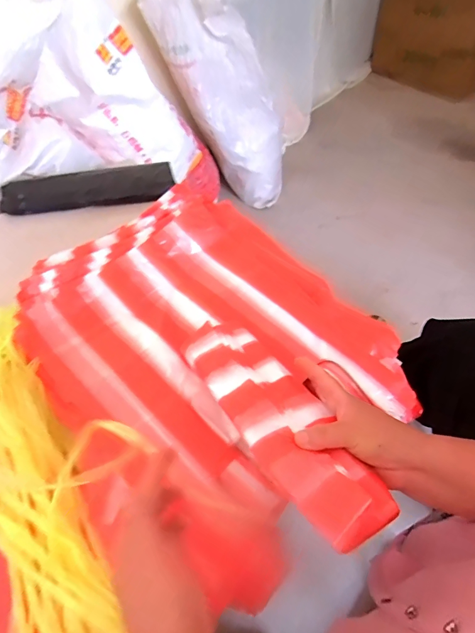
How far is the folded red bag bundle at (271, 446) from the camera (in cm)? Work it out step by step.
Endpoints: (204, 321), (367, 537)
Real size ≈ 29.0 cm
Size in the image = √((367 - 204)² + (537 - 321)²) = 271 px
Focal length ≈ 380 px
Distance from the camera = focal length · real size / size in the image = 380 · 29.0 / 271 = 40.7 cm
